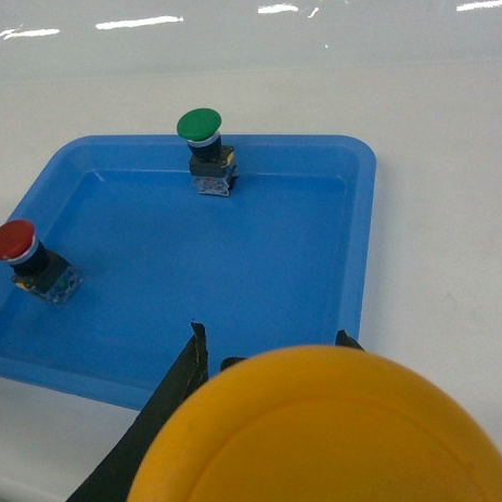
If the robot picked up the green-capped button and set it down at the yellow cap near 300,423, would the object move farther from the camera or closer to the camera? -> closer
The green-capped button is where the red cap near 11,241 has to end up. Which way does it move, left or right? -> right
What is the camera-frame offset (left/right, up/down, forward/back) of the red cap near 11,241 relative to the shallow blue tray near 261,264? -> 18.8 centimetres left, then 1.8 centimetres up, then 2.8 centimetres back
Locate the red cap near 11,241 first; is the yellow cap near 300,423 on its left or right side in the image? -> right
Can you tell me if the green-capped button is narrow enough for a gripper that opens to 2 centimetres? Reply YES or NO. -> NO
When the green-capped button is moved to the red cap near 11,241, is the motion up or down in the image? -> down
